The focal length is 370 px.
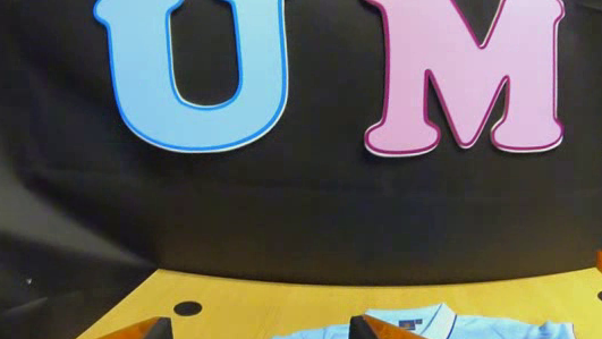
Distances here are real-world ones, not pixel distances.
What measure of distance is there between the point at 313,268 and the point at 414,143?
0.992ft

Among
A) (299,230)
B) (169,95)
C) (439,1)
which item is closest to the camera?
(439,1)

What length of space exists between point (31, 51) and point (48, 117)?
15.0 centimetres

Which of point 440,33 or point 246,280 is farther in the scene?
point 246,280

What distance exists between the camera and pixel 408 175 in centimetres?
53.2

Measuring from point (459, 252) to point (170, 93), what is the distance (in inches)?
22.33

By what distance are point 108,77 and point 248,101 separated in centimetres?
24.3

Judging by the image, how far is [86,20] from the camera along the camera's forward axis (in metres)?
0.476

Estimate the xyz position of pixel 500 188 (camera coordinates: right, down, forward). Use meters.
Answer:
(0.325, 0.037, 0.526)

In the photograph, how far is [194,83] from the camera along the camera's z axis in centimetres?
50.3

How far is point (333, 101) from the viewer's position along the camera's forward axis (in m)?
0.499

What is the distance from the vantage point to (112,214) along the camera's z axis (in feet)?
2.022

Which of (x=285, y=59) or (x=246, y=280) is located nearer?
(x=285, y=59)

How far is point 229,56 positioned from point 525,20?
1.491 feet

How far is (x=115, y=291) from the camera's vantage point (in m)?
0.673

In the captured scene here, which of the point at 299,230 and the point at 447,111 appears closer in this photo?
the point at 447,111

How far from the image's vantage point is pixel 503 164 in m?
0.509

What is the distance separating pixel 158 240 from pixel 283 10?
20.06 inches

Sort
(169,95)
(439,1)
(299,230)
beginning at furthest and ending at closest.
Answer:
(299,230) > (169,95) > (439,1)

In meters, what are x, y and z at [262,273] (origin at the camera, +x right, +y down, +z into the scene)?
(-0.068, 0.220, 0.644)

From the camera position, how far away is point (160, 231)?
2.046 feet

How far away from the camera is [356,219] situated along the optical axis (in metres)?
0.575

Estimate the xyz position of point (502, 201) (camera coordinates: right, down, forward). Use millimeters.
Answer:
(337, 61, 535)
